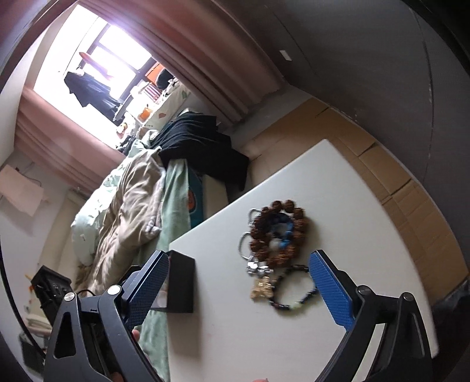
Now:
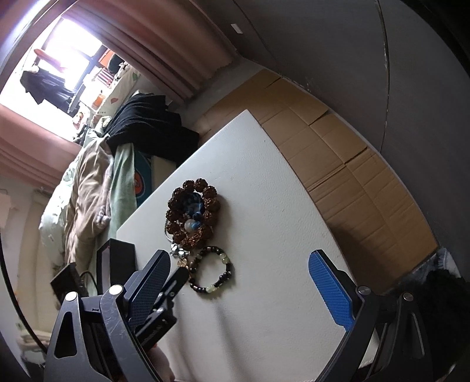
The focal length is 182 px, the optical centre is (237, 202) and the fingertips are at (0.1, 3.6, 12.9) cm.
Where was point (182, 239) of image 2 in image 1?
[267, 257]
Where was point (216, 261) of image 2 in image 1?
[302, 279]
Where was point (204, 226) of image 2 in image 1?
[295, 246]
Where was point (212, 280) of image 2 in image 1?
[296, 297]
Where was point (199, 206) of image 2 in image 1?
[287, 226]
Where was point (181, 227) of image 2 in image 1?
[265, 246]
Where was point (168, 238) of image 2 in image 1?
[243, 255]
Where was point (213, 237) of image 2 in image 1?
[299, 257]
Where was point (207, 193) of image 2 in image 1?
[297, 214]
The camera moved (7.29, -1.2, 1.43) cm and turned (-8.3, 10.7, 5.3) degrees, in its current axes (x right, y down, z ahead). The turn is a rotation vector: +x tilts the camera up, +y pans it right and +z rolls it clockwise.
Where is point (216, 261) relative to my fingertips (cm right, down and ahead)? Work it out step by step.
Match in image 1: (302, 279)
Lens distortion: too large to triangulate
Depth by eye ≈ 21.1 cm
Right of the camera ≈ -2.6 cm
Down from the camera ≈ 7.1 cm
From the fingertips = (right, down, depth) - fingertips = (-2.6, 7.1, 21.1) - (0.1, 3.6, 12.9) = (-2.7, 3.5, 8.2) cm
Between the fingers? no
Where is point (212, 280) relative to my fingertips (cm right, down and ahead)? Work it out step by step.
Match in image 1: (296, 297)
Lens distortion: too large to triangulate
Depth by eye ≈ 20.4 cm
Right of the camera ≈ -3.0 cm
Down from the camera ≈ 9.5 cm
From the fingertips = (right, down, depth) - fingertips = (-3.0, 9.5, 20.4) - (0.1, 3.6, 12.9) = (-3.1, 5.9, 7.5) cm
Between the fingers? no
